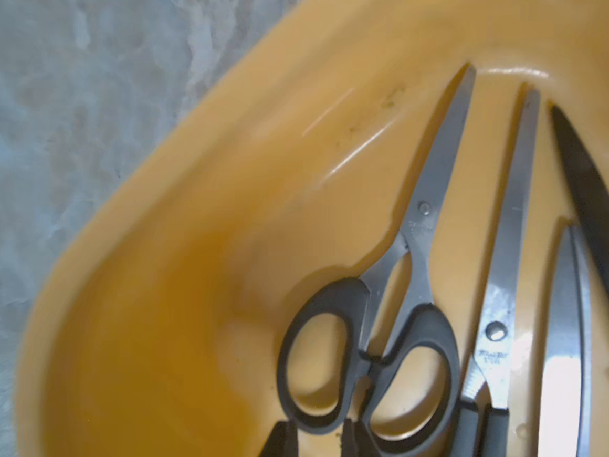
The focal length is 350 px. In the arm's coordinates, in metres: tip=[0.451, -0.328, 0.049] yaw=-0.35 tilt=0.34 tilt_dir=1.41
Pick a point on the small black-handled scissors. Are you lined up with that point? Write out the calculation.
Small black-handled scissors: at (419, 237)
Spot straight below the gripper: (331, 381)
Offset right in the image ≈ 0.027 m
Offset up in the image ≈ 0.045 m
Image right, in the arm's axes = (cos(yaw), sin(yaw)) = (cos(-0.35), sin(-0.35)) = (0.939, -0.343)
Image up, in the arm's axes = (-sin(yaw), cos(yaw)) = (0.343, 0.939)
Move = offset right × image right + offset up × image up = 0.027 × (0.939, -0.343) + 0.045 × (0.343, 0.939) = (0.041, 0.033) m
New position = tip + move = (0.451, -0.328) + (0.041, 0.033) = (0.492, -0.295) m
Distance to move = √(0.041² + 0.033²) = 0.053 m
Lined up (within 0.02 m)? 0.053 ≥ 0.02, so no
